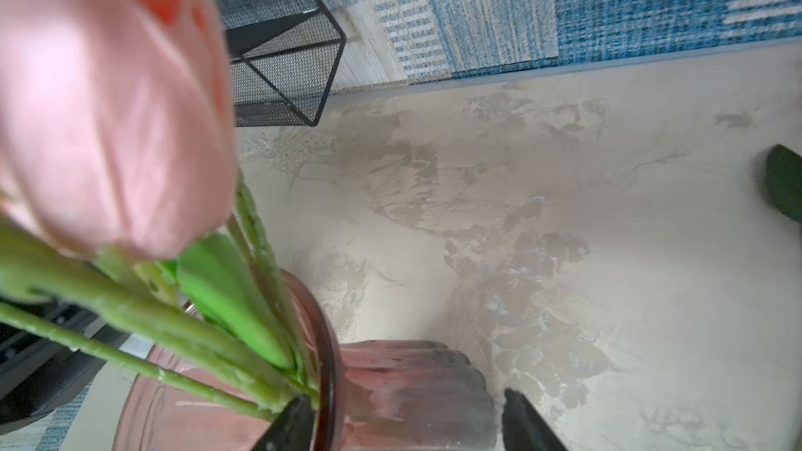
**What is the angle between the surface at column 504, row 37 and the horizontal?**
87°

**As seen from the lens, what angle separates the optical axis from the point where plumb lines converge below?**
37°

